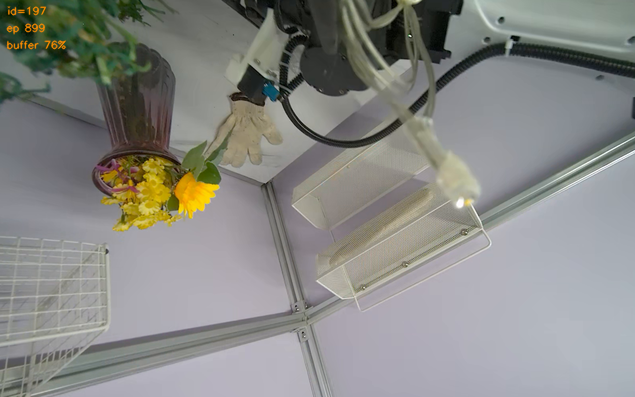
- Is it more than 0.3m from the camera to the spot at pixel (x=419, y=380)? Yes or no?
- Yes.
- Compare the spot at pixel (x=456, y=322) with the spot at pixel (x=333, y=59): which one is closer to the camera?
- The spot at pixel (x=333, y=59).
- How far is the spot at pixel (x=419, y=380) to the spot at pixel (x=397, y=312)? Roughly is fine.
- About 0.13m.
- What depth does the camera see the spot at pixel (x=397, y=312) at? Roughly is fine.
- About 0.59m.
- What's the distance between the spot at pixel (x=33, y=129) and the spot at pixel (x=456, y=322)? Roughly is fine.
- About 0.80m.
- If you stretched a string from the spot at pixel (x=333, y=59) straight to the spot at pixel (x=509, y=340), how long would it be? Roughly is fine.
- About 0.55m.
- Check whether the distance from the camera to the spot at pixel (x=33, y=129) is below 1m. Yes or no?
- Yes.
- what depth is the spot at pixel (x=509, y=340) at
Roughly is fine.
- About 0.47m.
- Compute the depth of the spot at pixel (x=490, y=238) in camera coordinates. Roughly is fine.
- About 0.52m.
